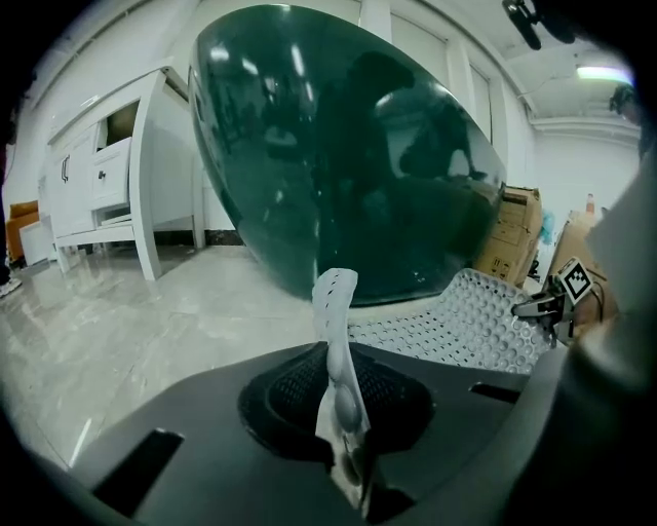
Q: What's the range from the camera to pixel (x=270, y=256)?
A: It's 34.7 centimetres away.
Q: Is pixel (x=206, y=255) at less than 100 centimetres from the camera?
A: yep
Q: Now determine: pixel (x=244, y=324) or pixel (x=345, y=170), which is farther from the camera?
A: Pixel (x=244, y=324) is farther.
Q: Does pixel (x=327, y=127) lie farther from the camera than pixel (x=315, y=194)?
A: nope
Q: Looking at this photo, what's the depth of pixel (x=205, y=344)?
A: The depth is 23.9 centimetres.
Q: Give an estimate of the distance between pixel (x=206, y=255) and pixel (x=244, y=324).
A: Looks like 58.1 centimetres.
